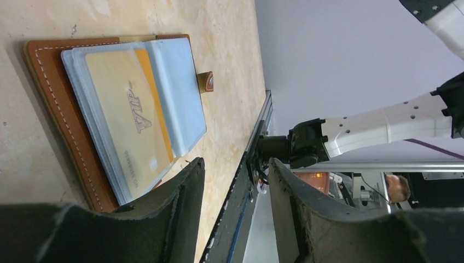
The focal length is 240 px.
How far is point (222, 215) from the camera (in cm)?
31.7
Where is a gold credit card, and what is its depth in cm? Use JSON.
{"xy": [120, 68], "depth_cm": 13.7}
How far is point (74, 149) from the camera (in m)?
0.112
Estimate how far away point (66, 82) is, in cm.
11.1
